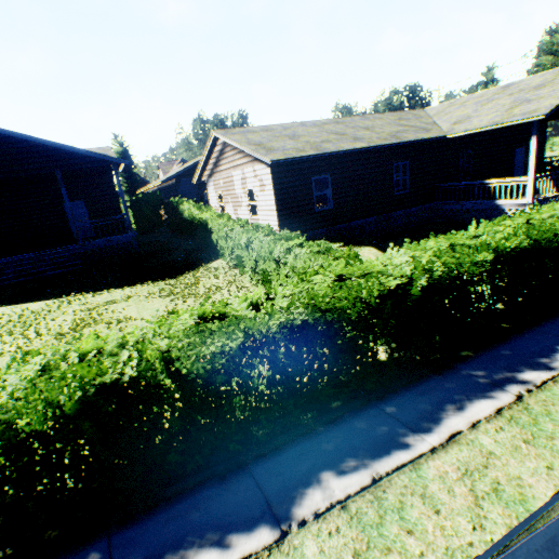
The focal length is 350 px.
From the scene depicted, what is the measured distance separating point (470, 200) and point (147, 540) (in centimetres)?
1992

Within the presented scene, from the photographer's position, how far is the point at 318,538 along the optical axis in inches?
139

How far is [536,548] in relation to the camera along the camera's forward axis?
1.87 metres

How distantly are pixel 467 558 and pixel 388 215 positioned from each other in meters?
17.5

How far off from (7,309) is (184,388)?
37.9 ft

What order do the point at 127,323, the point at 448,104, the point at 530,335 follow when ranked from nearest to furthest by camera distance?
the point at 530,335 → the point at 127,323 → the point at 448,104

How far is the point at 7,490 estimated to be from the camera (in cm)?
345

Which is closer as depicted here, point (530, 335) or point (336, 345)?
point (336, 345)

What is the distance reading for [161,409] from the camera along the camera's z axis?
4.04 m

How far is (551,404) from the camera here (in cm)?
504

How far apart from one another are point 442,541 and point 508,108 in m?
19.3

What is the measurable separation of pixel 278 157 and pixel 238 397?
36.2 feet

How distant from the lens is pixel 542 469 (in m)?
4.05

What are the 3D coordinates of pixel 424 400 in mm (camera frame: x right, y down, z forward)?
(2241, 1894, 5467)

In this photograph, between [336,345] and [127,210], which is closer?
[336,345]

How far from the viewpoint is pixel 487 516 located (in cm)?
360

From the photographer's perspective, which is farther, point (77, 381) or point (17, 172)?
point (17, 172)

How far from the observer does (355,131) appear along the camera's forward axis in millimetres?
18869

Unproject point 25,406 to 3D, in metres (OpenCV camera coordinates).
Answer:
(-2.77, 1.37, 3.56)

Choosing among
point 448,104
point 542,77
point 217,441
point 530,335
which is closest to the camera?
point 217,441

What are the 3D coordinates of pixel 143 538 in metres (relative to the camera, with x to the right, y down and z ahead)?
(-1.55, 2.94, 3.74)

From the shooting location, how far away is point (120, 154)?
165 feet

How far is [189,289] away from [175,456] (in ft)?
28.7
